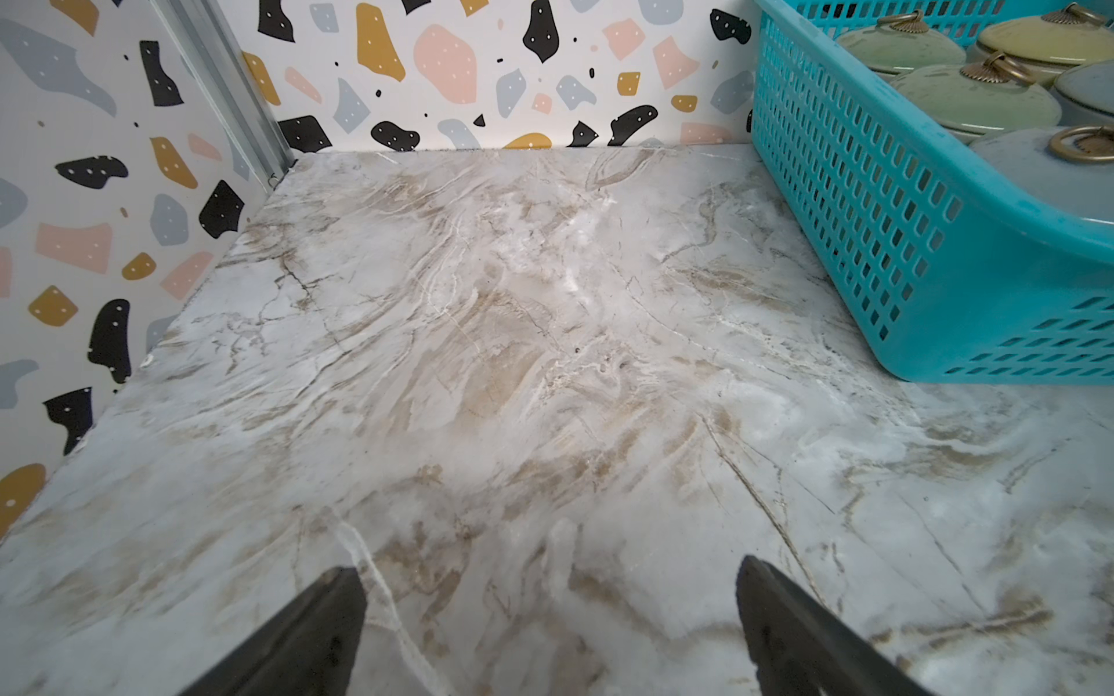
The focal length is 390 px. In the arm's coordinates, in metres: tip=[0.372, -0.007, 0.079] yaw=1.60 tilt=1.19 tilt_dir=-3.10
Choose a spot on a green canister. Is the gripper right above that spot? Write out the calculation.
Green canister: at (976, 99)
Going straight down, the gripper lands at: (556, 632)
Error right in the image ≈ 0.219 m
Error up in the image ≈ 0.199 m
Image right, in the arm's axes = (cos(yaw), sin(yaw)) = (cos(1.60), sin(1.60)) = (-0.029, 1.000)
Image up, in the arm's axes = (-sin(yaw), cos(yaw)) = (-1.000, -0.029)
Move = error right * image right + error up * image up = 0.219 * (-0.029, 1.000) + 0.199 * (-1.000, -0.029) = (-0.205, 0.213) m
Goal = tip + move = (0.372, -0.007) + (-0.205, 0.213) = (0.167, 0.206) m
Length of the move = sqrt((-0.205)^2 + 0.213^2) = 0.296 m
Lined up (within 0.02 m)? 0.296 >= 0.02, so no
